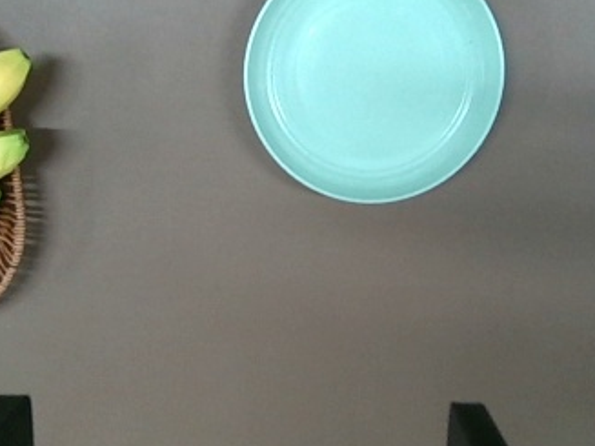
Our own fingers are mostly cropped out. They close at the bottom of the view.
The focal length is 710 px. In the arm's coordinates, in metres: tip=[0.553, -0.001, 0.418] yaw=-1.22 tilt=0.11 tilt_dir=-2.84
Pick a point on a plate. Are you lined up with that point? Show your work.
Plate: pixel (375, 66)
Where the gripper would land: (274, 157)
Error right in the image ≈ 0.080 m
Error up in the image ≈ 0.069 m
Image right, in the arm's axes = (cos(yaw), sin(yaw)) = (cos(-1.22), sin(-1.22)) = (0.344, -0.939)
Image up, in the arm's axes = (-sin(yaw), cos(yaw)) = (0.939, 0.344)
Move = error right × image right + error up × image up = 0.080 × (0.344, -0.939) + 0.069 × (0.939, 0.344) = (0.092, -0.051) m
Goal = tip + move = (0.553, -0.001) + (0.092, -0.051) = (0.645, -0.052) m
Length of the move = √(0.092² + (-0.051)²) = 0.105 m
Lined up (within 0.02 m)? 0.105 ≥ 0.02, so no
